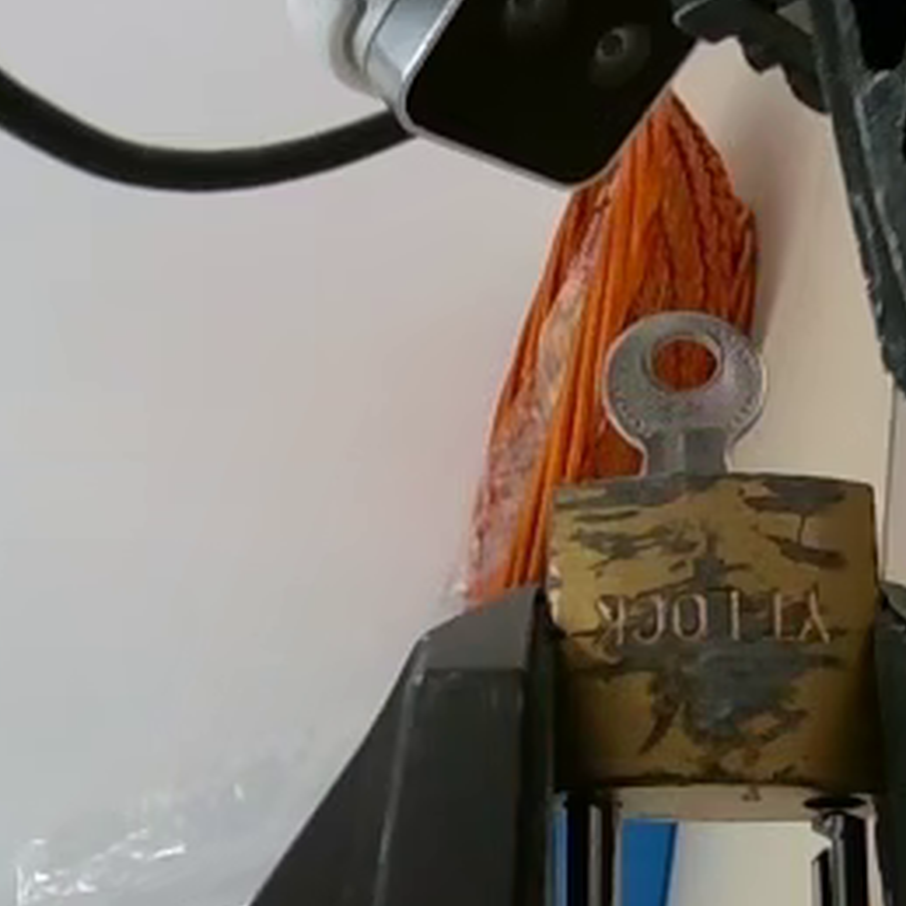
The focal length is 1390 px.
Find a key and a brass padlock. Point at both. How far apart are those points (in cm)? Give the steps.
Key: at (680, 393), depth ≈ 10.5 cm
Brass padlock: at (715, 624), depth ≈ 9.5 cm
Gap across the image ≈ 1.7 cm
Depth gap = 10.5 - 9.5 = 1.0 cm
Distance = sqrt(gap across the image^2 + depth gap^2) = sqrt(1.7^2 + 1.0^2) = 2.0 cm
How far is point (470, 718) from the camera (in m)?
0.08
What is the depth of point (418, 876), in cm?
6.6
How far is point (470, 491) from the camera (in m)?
0.74
